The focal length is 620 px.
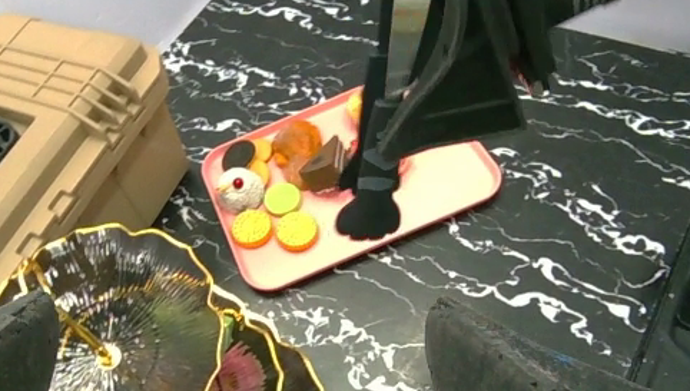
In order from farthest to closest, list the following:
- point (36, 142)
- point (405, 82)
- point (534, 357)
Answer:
point (36, 142), point (405, 82), point (534, 357)

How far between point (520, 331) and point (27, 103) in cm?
52.5

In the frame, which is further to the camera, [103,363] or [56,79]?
[56,79]

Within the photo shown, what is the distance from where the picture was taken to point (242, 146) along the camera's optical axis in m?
0.768

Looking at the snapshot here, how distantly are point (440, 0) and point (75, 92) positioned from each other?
39.6 cm

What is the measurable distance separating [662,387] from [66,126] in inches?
23.07

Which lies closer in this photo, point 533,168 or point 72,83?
point 72,83

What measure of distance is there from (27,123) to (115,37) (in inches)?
4.90

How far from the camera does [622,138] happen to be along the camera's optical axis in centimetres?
74.2

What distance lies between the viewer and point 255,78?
0.858m

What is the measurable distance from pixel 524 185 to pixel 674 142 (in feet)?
0.545

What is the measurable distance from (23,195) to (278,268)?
11.01 inches

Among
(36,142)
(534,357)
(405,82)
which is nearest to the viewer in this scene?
(534,357)

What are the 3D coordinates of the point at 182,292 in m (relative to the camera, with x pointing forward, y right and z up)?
(0.395, -0.107, -0.064)

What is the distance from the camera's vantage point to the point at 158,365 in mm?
373

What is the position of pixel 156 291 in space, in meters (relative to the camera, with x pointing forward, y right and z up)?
(0.400, -0.126, -0.064)

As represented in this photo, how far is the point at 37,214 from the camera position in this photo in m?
0.524

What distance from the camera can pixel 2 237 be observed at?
500 millimetres

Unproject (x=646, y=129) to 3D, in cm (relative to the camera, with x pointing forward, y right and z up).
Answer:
(74.6, 32.9, 7.1)

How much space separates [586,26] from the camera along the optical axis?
2.783 feet

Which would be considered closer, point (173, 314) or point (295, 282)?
point (173, 314)

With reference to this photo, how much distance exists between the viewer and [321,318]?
64.6 cm

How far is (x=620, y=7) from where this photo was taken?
826mm
